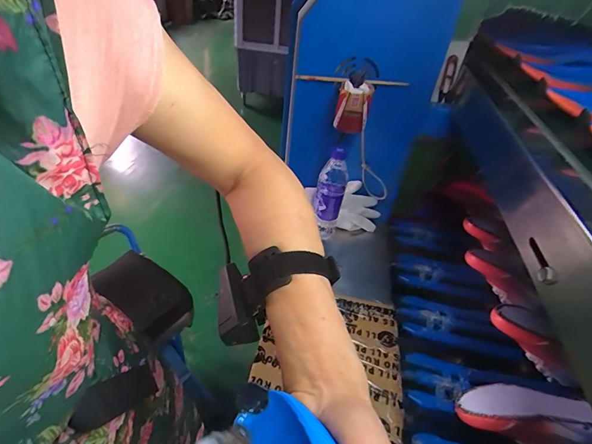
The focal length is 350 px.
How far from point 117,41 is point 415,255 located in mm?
838

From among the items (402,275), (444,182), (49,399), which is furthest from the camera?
(444,182)

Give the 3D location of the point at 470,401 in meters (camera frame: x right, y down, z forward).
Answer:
(0.274, 0.286, 0.597)

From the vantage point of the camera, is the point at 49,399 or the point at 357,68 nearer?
the point at 49,399

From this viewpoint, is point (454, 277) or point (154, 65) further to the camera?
point (454, 277)

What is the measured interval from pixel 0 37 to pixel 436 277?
34.35 inches

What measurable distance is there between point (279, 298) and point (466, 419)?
0.485 metres

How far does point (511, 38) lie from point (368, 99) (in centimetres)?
34.1

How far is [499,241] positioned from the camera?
0.813 metres

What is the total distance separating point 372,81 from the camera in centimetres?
73.6

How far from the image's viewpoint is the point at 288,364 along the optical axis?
9.96 inches

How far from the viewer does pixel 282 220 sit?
304 millimetres

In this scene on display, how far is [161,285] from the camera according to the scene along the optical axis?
0.855m

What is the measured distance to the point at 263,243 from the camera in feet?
1.003

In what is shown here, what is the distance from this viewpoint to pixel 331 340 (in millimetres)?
253

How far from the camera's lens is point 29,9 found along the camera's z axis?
0.130 meters

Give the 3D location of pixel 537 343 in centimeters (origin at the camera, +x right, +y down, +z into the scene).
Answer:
(39.3, 20.1, 62.9)

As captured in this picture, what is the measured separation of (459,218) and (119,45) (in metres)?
0.947

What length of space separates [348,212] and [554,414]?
505 mm

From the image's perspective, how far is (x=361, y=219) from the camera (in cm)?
89.0

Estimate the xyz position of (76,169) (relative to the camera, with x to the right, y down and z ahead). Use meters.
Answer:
(-0.117, -0.028, 0.177)

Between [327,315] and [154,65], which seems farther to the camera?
[327,315]

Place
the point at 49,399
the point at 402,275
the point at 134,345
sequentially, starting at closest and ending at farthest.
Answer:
the point at 49,399 < the point at 134,345 < the point at 402,275
